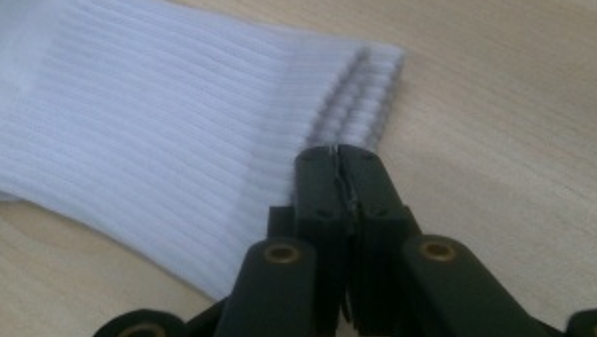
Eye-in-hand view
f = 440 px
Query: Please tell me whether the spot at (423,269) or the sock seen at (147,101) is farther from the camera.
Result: Farther: the sock seen at (147,101)
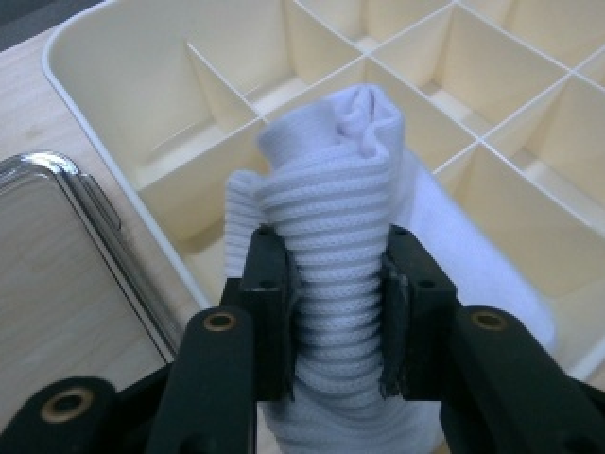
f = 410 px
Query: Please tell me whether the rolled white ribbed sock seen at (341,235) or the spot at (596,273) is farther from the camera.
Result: Farther: the spot at (596,273)
